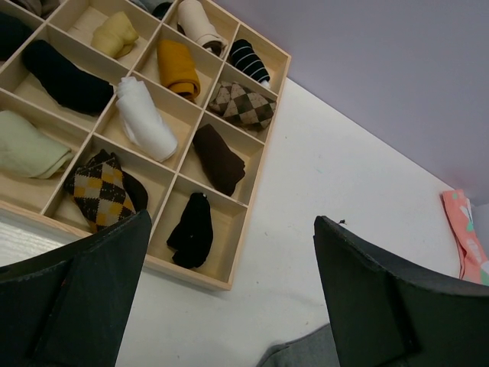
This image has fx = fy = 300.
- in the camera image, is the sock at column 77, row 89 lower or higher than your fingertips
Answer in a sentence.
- In the camera image, the sock at column 77, row 89 appears higher than the fingertips.
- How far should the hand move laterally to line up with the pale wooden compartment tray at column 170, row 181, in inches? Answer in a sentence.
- Laterally, the pale wooden compartment tray at column 170, row 181 lies away from the gripper tips by 3.5 inches left.
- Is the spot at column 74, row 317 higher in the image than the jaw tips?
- No.
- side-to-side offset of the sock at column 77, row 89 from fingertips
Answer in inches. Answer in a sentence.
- Measured sideways from the fingers, the position of the sock at column 77, row 89 is 8.0 inches left.
